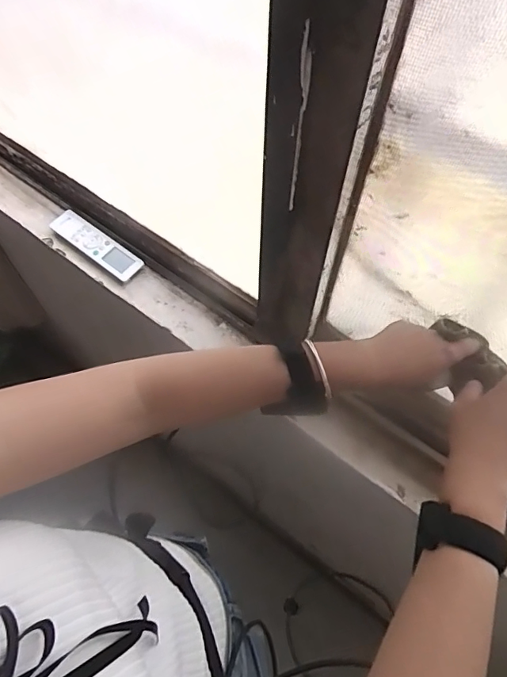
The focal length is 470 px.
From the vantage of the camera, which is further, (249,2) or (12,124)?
(12,124)

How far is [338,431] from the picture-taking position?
27.06 inches

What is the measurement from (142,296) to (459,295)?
1.640 feet

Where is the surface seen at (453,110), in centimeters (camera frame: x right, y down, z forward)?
(13.3, -15.2, 31.5)

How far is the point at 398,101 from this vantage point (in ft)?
1.243

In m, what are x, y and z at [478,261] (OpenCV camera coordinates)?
(0.200, -0.069, 0.422)

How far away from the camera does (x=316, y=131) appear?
0.394 metres

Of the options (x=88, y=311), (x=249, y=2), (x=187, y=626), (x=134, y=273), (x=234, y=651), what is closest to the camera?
(x=187, y=626)

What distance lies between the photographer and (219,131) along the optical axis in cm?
84.1

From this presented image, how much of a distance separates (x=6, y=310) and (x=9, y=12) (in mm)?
731

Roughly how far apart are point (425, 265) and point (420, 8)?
20.8 centimetres

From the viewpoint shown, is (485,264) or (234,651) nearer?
(485,264)

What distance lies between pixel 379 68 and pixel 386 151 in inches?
3.67

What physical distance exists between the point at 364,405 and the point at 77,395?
428 millimetres

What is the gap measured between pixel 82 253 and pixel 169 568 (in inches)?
21.64

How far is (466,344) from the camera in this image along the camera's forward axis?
47.7 centimetres

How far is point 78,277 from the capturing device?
3.622 feet

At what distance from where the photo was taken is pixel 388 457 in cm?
65.5

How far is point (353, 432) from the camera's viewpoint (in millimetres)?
679

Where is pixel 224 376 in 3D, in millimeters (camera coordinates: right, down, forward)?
(-25, 33, 408)

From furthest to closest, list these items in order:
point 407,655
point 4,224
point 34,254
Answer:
point 34,254
point 4,224
point 407,655

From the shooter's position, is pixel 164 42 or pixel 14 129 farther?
pixel 14 129

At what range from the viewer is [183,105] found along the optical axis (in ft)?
2.543
